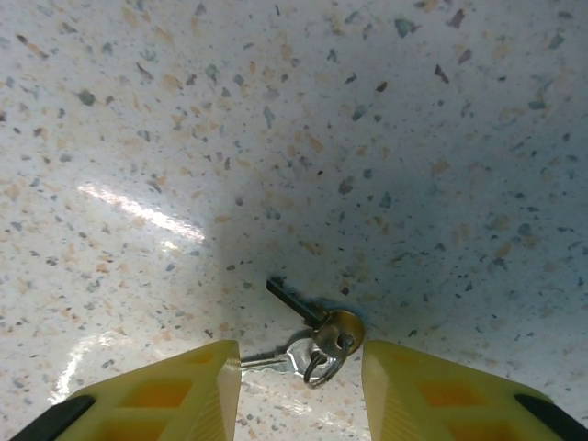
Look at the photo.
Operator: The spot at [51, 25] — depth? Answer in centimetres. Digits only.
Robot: 7.6
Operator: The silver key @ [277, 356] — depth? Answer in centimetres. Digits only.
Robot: 10.1
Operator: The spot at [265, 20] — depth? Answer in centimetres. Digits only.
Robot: 7.2
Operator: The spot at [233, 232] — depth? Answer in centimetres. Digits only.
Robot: 9.0
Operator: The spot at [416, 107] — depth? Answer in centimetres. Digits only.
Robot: 7.6
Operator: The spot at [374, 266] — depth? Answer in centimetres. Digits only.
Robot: 8.9
